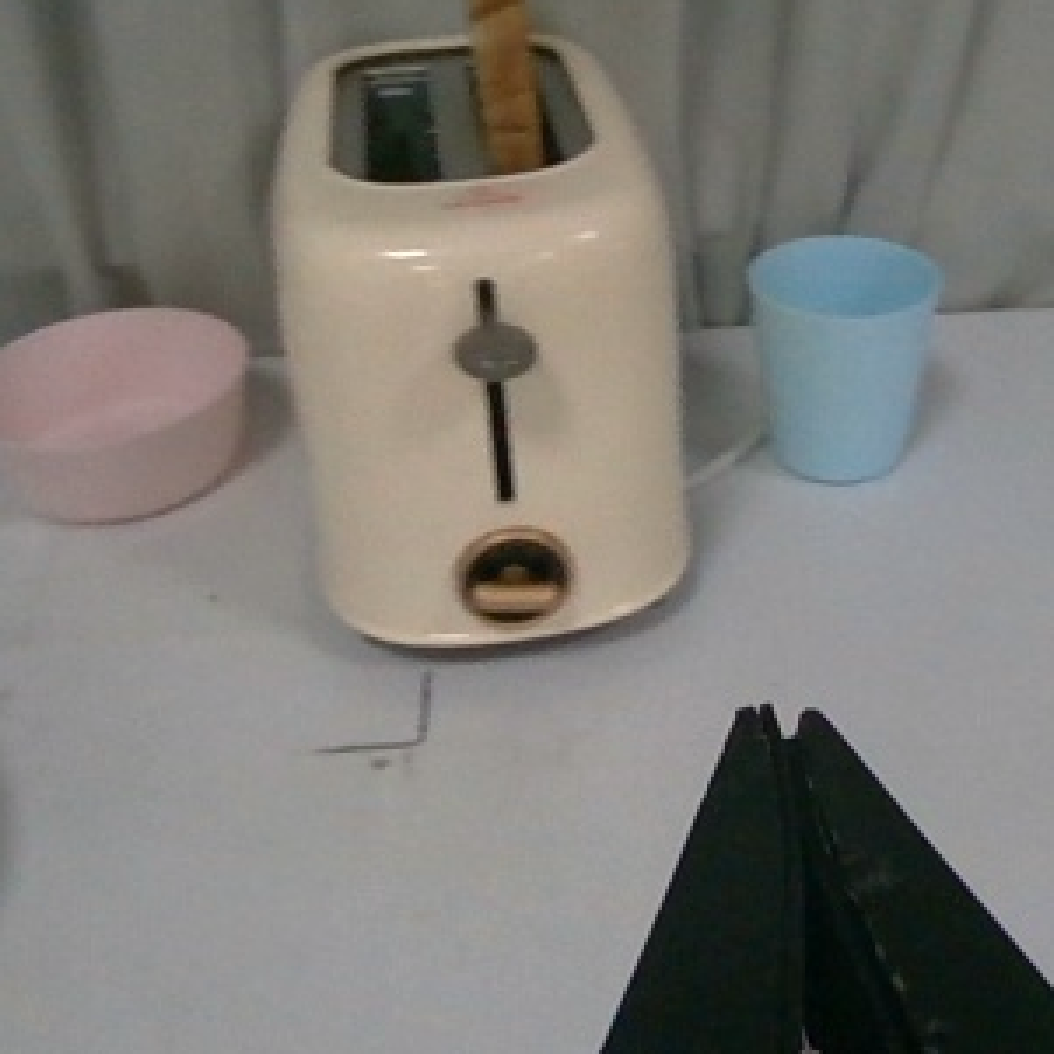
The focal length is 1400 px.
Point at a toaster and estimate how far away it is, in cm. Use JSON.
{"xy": [481, 320], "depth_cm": 41.8}
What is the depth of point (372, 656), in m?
0.50
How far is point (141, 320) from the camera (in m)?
0.64
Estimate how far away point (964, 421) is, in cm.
62.6
